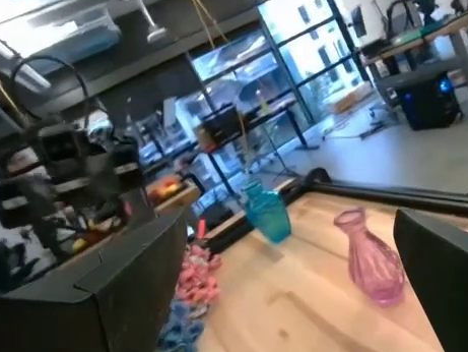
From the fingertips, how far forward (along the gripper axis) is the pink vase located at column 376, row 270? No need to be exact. It's 20 cm.
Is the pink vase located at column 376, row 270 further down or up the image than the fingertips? The pink vase located at column 376, row 270 is further down in the image.
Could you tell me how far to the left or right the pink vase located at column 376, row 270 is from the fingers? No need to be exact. Roughly 11 cm right.
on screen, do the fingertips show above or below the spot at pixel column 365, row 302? The fingertips appear above the spot at pixel column 365, row 302 in the image.
